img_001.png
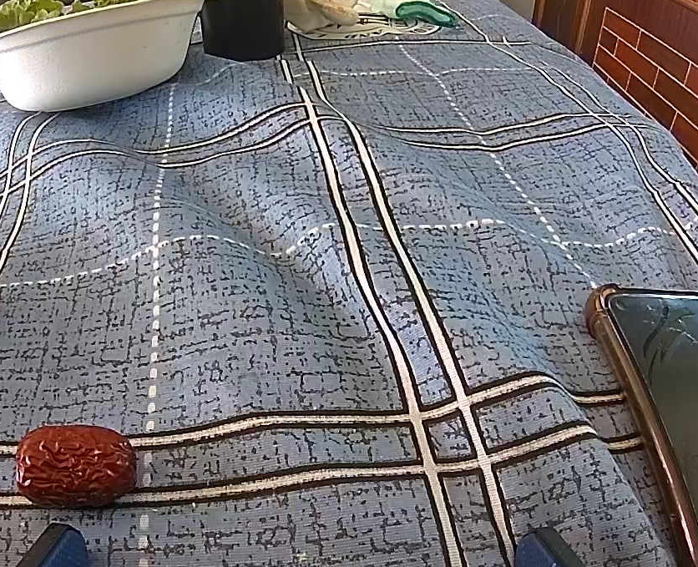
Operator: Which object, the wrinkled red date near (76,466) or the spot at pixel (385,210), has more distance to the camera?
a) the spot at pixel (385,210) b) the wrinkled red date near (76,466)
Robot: a
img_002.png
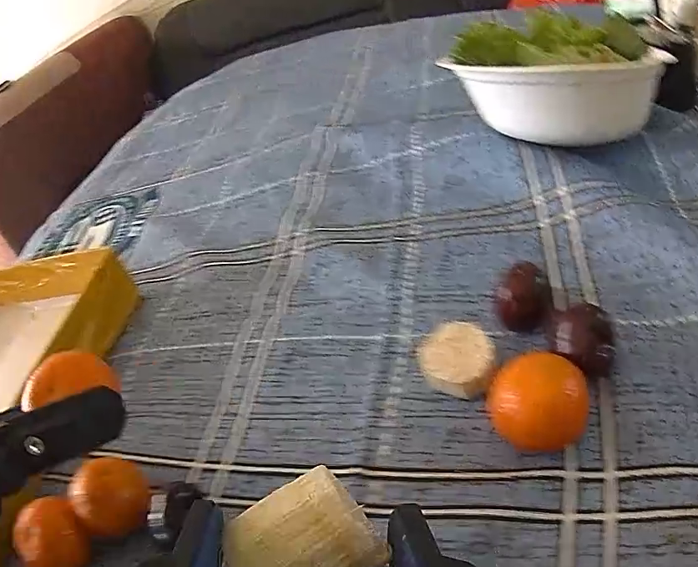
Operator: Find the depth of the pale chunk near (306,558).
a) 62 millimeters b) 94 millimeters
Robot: b
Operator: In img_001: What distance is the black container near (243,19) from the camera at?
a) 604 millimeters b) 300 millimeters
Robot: b
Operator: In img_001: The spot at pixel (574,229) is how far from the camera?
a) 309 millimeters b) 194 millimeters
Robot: b
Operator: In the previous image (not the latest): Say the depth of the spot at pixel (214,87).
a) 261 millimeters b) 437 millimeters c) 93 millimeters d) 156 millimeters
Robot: a
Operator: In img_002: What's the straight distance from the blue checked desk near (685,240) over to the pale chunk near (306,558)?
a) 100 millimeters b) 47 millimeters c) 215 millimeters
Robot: c
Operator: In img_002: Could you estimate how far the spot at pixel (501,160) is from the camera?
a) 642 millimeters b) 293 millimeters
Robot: b
